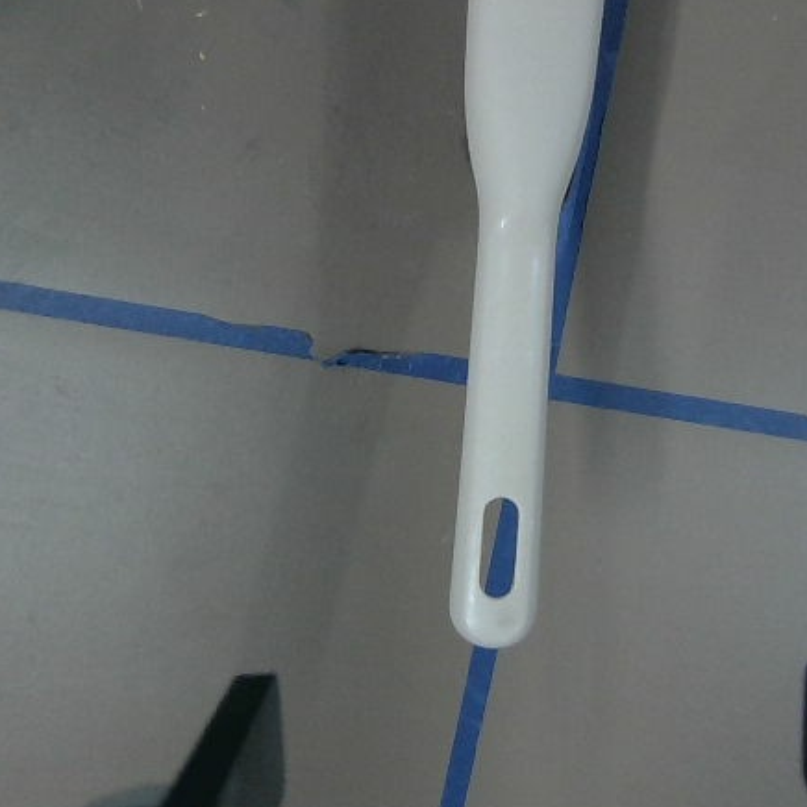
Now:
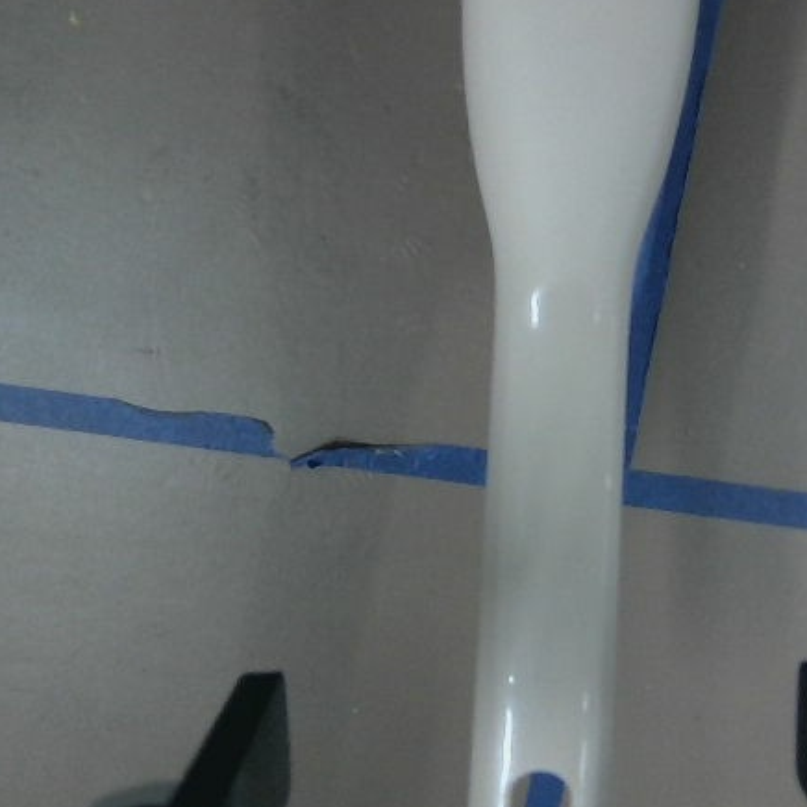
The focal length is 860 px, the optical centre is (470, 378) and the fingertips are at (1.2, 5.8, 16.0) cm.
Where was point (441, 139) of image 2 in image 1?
[438, 145]
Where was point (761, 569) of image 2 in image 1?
[643, 448]
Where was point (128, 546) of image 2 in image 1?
[204, 425]
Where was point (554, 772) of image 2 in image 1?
[512, 500]
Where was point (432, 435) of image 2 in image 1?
[421, 346]
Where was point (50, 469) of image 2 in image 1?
[152, 365]
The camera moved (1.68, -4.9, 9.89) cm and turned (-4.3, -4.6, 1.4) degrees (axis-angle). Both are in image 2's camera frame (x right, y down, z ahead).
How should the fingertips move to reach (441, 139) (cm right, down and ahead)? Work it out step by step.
Match in image 1: (438, 145)
Lens distortion: small
Without the rotation = (438, 145) rotated by (4.3, 4.6, -1.4) degrees = (501, 74)
Shift in y = 74 - 139 = -65 px
Pixels from centre = 74 - 378 = -304 px
Depth = (focal length × move down - pixels from centre × move ahead) / shift = (860 × (-4.9) - (-304) × 9.89) / (-65) = (-4214 - (-3006.56)) / (-65) = -1207.44 / (-65) = 18.6 cm
Right of the camera = (x - centre x) × depth / focal length = (441 - 470) × 18.6 / 860 = -0.6 cm
Down from the camera = (y - centre y) × depth / focal length = (139 - 378) × 18.6 / 860 = -5.2 cm
From the fingertips = (right, down, depth) - fingertips = (-0.6, -5.2, 18.6) - (1.2, 5.8, 16.0) = (-1.8, -11.0, 2.6) cm
Between the fingers? no
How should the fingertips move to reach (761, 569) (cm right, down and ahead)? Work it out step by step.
Match in image 1: (643, 448)
Lens distortion: small
Without the rotation = (643, 448) rotated by (4.3, 4.6, -1.4) degrees = (716, 379)
Shift in y = 379 - 569 = -190 px
Pixels from centre = 379 - 378 = 1 px
Depth = (focal length × move down - pixels from centre × move ahead) / shift = (860 × (-4.9) - 1 × 9.89) / (-190) = (-4214 - 9.89) / (-190) = -4223.89 / (-190) = 22.2 cm
Right of the camera = (x - centre x) × depth / focal length = (761 - 470) × 22.2 / 860 = 7.5 cm
Down from the camera = (y - centre y) × depth / focal length = (569 - 378) × 22.2 / 860 = 4.9 cm
From the fingertips = (right, down, depth) - fingertips = (7.5, 4.9, 22.2) - (1.2, 5.8, 16.0) = (6.3, -0.9, 6.2) cm
Between the fingers? no
